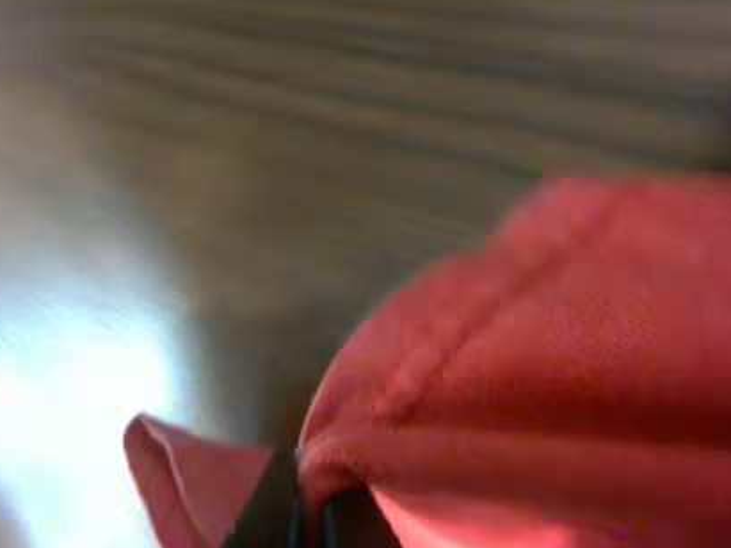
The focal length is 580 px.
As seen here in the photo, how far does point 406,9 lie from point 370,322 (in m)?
0.07

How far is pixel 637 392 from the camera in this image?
0.11 meters

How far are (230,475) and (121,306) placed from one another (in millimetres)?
79

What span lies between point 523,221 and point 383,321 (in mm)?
40

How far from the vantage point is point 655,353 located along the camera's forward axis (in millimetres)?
111

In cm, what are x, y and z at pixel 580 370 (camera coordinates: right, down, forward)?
(4.1, 1.9, 11.7)

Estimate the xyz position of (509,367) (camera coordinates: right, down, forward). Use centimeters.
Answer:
(2.9, 1.9, 12.2)

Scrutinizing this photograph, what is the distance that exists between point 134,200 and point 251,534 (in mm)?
160

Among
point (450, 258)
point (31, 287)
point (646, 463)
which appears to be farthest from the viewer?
point (31, 287)

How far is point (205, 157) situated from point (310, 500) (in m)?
0.13

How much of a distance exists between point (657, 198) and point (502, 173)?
1.18 inches

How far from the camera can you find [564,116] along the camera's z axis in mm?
119

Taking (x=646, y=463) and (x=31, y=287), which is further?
(x=31, y=287)

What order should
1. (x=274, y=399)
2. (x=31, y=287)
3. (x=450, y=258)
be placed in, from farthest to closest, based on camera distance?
(x=31, y=287) > (x=274, y=399) > (x=450, y=258)

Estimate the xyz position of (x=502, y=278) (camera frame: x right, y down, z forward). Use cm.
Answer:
(2.9, 0.1, 12.6)

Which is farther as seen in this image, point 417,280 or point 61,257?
point 61,257

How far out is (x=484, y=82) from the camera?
0.13 meters

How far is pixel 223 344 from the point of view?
0.18 m

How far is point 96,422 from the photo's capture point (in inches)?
8.80

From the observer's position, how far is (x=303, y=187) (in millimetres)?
156

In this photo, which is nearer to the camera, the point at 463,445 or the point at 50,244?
the point at 463,445

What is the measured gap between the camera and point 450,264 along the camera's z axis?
0.442 feet

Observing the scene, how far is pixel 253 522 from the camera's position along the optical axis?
6.7 cm
